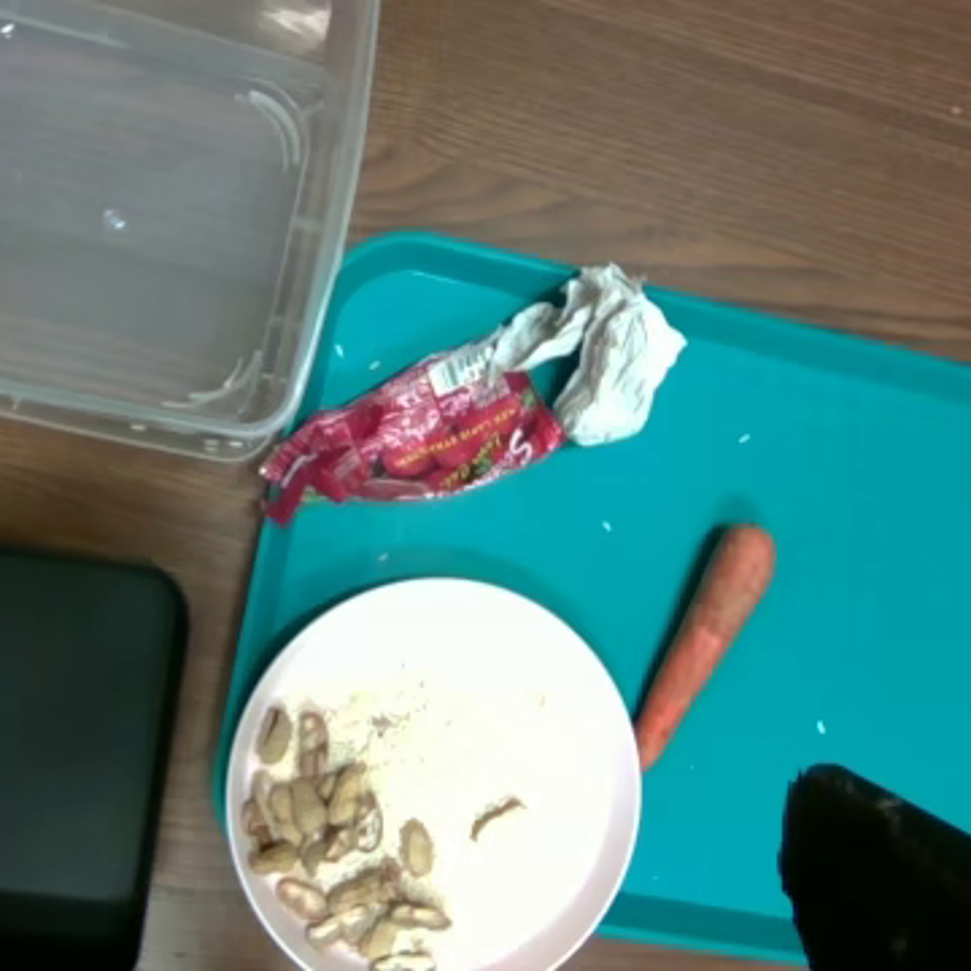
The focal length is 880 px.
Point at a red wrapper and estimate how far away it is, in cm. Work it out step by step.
Pixel: (454, 422)
Edge pixels: (271, 500), (531, 388)
Span in the image = sqrt((531 - 271)^2 + (500 - 388)^2) = 283 px
Physical span ≈ 12.7 cm
Depth = focal length * physical span / span in the image = 880 * 12.7 / 283 = 39.5 cm
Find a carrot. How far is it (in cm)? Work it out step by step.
Pixel: (740, 565)
Edge pixels: (642, 765), (760, 528)
Span in the image = sqrt((760 - 642)^2 + (765 - 528)^2) = 265 px
Physical span ≈ 12.4 cm
Depth = focal length * physical span / span in the image = 880 * 12.4 / 265 = 41.2 cm
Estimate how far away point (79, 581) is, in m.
0.396
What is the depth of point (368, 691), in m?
0.398
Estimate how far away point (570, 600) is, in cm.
42.1
